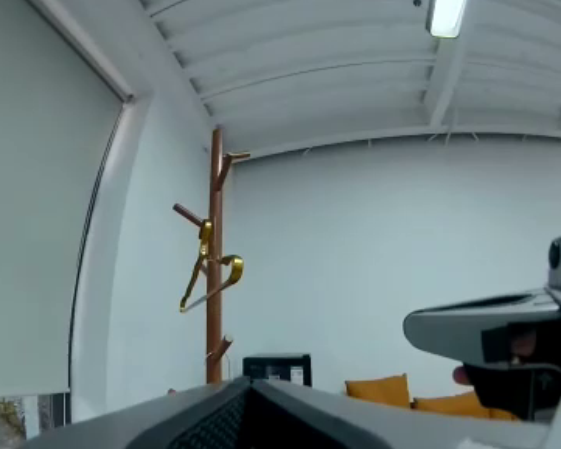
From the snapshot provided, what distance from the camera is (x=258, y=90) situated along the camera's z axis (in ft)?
5.94

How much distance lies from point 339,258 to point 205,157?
141.4 centimetres

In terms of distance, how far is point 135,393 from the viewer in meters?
0.70

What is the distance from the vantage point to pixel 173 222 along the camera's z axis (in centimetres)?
130.6

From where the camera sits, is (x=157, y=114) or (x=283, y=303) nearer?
(x=157, y=114)

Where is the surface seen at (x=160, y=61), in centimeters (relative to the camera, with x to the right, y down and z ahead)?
(-71.9, -109.5, 128.8)

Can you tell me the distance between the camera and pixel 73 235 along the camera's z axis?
81.4 centimetres

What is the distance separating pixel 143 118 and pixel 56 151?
1.747ft

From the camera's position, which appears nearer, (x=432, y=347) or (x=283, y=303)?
(x=432, y=347)

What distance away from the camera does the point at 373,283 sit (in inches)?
63.73

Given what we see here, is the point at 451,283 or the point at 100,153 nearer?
the point at 100,153

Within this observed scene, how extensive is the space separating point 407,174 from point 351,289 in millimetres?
1081

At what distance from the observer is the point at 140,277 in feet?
3.05

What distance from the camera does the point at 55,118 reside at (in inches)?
30.60

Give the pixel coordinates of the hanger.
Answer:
(207, 271)

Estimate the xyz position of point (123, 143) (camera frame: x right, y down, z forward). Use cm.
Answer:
(-85.0, -48.6, 112.9)

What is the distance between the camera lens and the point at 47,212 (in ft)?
2.29

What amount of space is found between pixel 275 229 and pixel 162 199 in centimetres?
95.9
